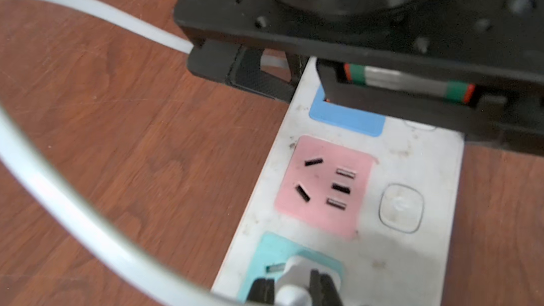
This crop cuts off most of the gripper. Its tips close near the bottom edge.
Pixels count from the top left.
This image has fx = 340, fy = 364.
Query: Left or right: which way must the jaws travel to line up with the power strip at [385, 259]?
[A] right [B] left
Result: A
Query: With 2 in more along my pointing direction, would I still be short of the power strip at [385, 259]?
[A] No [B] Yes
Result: A
